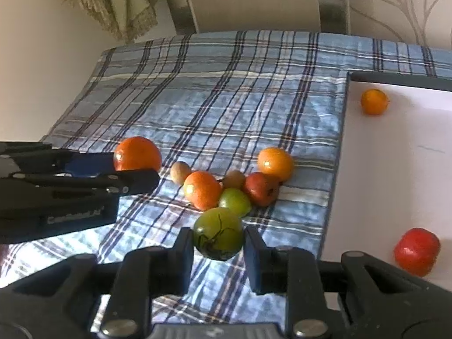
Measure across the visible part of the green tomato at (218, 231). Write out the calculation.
True size ≈ 2.4 cm
Edges: (218, 207), (218, 260)
Apparent size = 260 - 207 = 53 px
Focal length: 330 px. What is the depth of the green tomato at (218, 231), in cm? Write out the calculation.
Depth = focal length · true size / apparent size = 330 · 2.4 / 53 = 14.9 cm
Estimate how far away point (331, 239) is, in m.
0.246
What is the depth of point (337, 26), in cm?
57.2
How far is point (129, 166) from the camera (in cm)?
23.7
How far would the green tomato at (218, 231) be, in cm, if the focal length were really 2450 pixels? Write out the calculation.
Depth = focal length · true size / apparent size = 2450 · 2.4 / 53 = 110.9 cm
